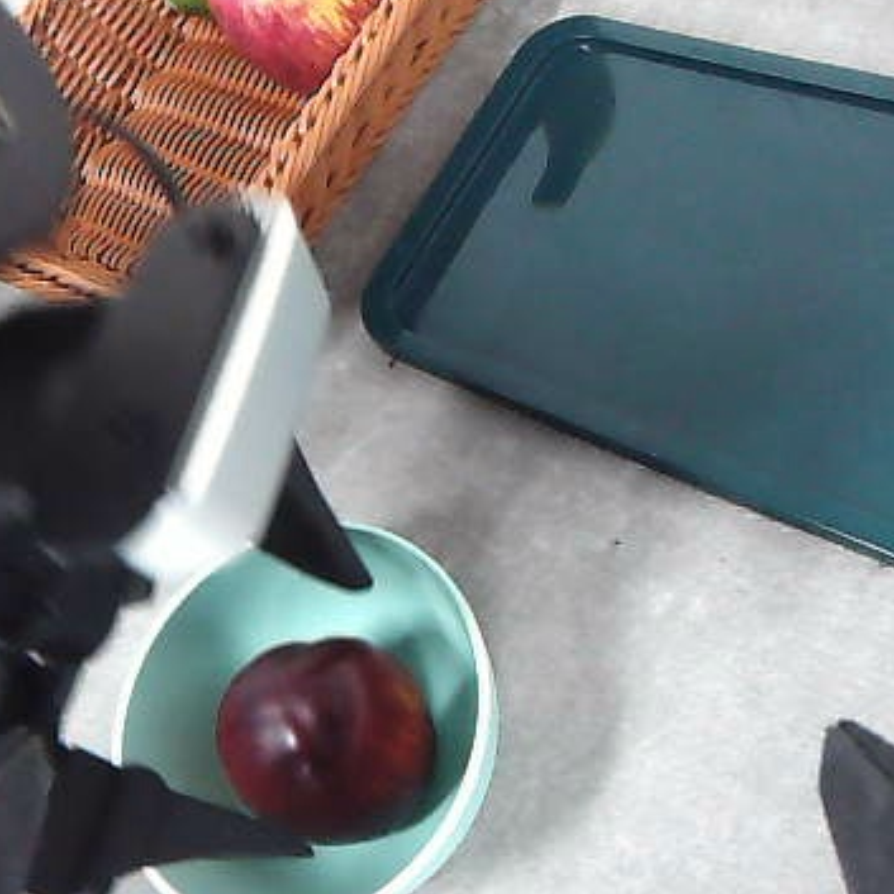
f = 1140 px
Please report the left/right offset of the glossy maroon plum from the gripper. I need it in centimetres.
3.0 centimetres left.
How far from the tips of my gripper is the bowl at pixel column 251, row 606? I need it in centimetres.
Around 24.4 centimetres.
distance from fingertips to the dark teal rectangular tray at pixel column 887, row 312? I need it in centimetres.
Around 29.8 centimetres.
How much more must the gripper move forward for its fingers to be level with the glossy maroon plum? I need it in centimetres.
Around 16.5 centimetres.
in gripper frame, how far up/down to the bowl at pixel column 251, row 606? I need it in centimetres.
9.3 centimetres down.
